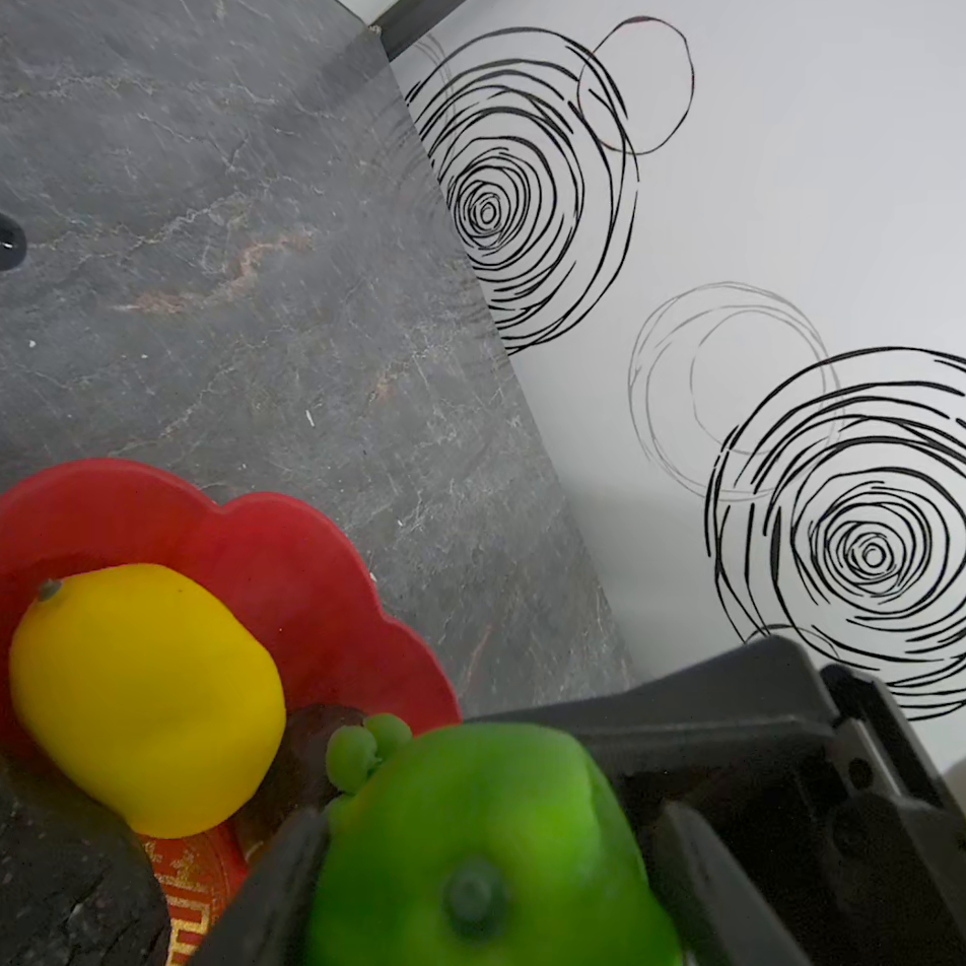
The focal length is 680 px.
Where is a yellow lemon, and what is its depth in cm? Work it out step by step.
Pixel: (141, 675)
Edges: (42, 588), (251, 797)
Size in pixels = sqrt((251 - 42)^2 + (797 - 588)^2) = 296 px
Physical size ≈ 8.2 cm
Depth = focal length * physical size / size in pixels = 680 * 8.2 / 296 = 18.8 cm
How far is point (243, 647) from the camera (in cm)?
20.2
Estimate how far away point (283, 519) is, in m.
0.264
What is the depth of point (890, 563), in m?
0.635
